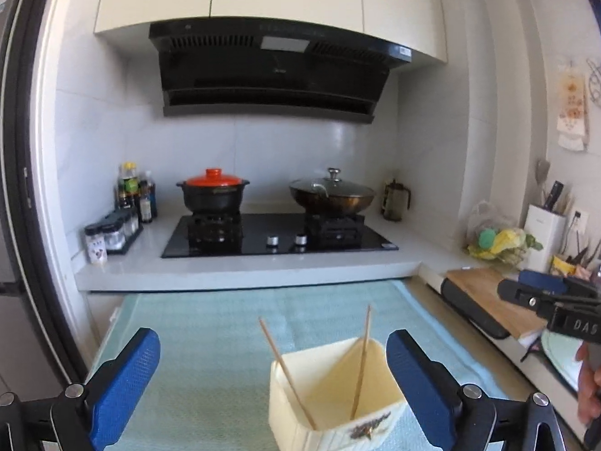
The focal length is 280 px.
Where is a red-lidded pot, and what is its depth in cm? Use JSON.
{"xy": [212, 193], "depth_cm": 84.0}
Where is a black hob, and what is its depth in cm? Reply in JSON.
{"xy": [278, 237], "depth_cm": 90.7}
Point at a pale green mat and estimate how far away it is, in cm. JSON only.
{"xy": [193, 338], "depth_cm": 53.5}
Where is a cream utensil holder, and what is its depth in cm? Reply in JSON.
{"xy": [346, 433], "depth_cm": 24.8}
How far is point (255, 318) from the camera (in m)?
0.61
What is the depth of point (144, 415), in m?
0.35
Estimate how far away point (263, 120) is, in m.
1.09
